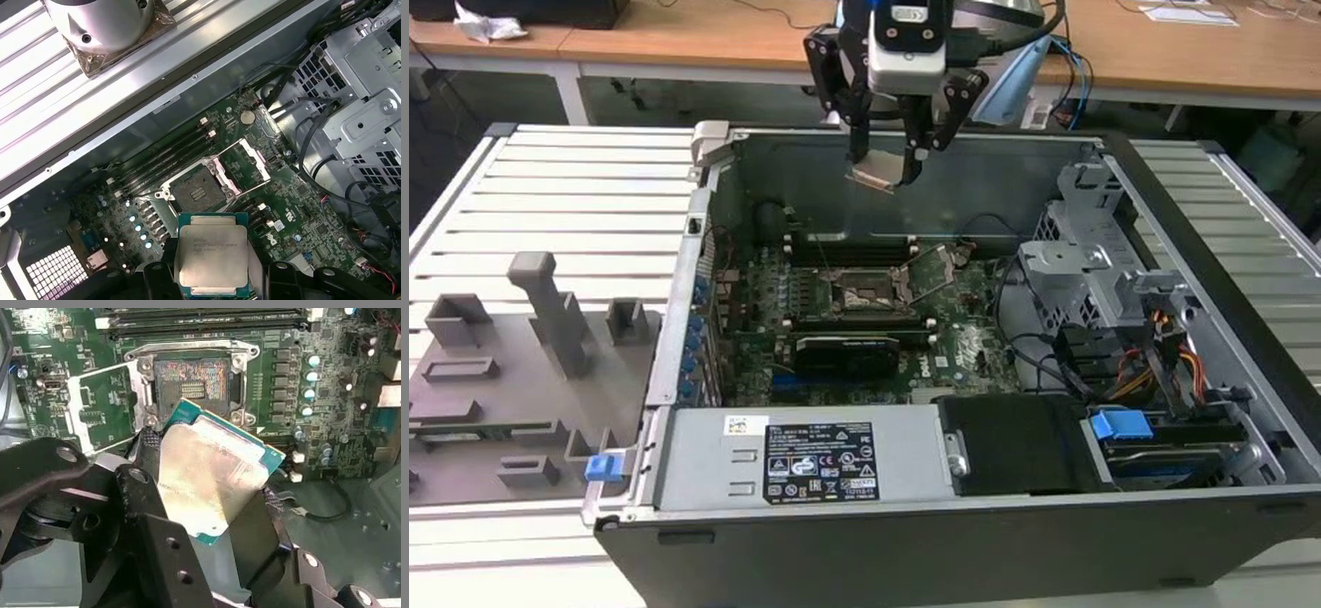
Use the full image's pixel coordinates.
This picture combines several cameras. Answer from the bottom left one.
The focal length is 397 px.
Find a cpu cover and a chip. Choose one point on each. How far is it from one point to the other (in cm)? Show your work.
Cpu cover: pixel (96, 406), depth: about 32.7 cm
Chip: pixel (204, 463), depth: about 14.3 cm
Gap in the image plane: about 10.0 cm
Depth gap = 32.7 - 14.3 = 18.4 cm
Straight-line distance = sqrt(gap in the image plane^2 + depth gap^2) = sqrt(10.0^2 + 18.4^2) = 20.9 cm
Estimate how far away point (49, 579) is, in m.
0.275
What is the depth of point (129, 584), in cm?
8.6
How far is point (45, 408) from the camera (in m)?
0.329
